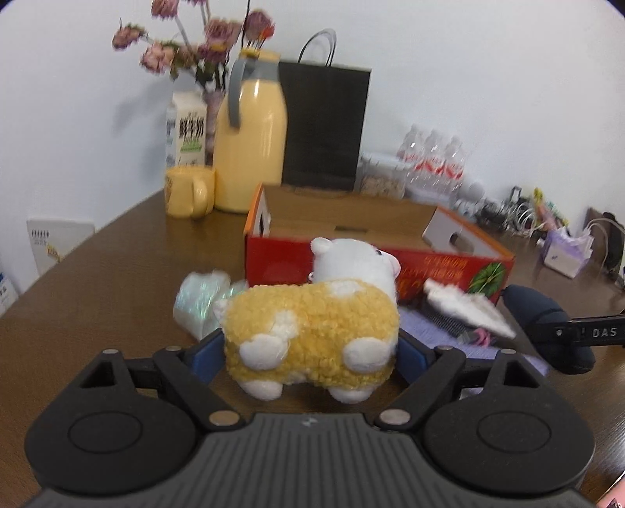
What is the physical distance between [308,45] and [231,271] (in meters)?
0.62

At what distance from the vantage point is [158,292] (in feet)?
0.91

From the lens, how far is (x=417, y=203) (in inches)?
19.60

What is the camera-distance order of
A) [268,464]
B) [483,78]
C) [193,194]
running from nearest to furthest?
1. [268,464]
2. [193,194]
3. [483,78]

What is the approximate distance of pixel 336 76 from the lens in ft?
1.80

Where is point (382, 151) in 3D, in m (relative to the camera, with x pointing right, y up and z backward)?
(0.191, 0.293, -0.732)

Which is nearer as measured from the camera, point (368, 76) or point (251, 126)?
point (251, 126)

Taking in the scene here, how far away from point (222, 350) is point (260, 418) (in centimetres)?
7.2

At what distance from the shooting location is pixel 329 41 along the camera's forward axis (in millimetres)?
593

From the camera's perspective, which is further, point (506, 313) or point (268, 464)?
point (506, 313)

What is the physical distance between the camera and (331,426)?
0.06 metres

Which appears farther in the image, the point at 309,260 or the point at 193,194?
the point at 193,194

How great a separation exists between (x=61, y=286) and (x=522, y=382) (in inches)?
16.04

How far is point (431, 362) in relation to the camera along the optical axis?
0.10 meters

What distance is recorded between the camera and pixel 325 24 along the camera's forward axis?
1.869ft

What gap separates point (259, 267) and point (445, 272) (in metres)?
0.20

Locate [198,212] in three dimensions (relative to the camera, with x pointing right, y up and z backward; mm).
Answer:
(-184, 79, -449)

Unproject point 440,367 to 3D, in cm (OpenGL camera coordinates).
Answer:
(4.1, -3.4, -8.3)

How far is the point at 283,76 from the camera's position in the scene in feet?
1.82

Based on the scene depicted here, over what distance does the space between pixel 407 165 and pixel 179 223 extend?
1.612 feet

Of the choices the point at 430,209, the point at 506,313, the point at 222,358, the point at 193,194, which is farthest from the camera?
the point at 430,209

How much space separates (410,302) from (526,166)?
81.9cm

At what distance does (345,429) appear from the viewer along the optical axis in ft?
0.18
